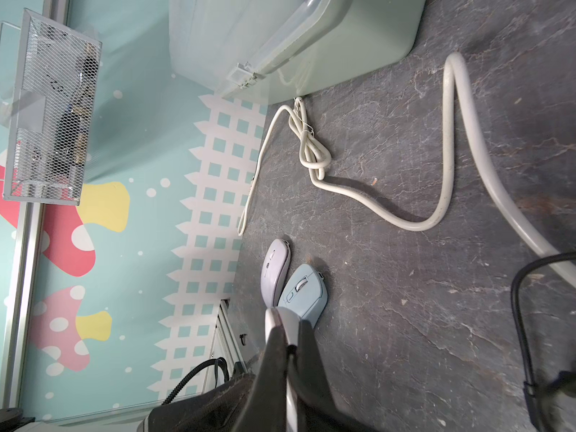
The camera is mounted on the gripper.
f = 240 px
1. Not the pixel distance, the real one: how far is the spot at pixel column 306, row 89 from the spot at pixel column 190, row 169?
Approximately 36.5 cm
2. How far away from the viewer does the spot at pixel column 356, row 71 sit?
Approximately 27.3 cm
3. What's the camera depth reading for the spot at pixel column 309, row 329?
Approximately 8.9 cm
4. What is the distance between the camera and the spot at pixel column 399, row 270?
Approximately 21.9 cm
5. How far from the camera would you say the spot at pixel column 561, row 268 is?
Approximately 12.5 cm
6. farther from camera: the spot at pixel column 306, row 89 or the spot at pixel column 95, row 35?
The spot at pixel column 95, row 35
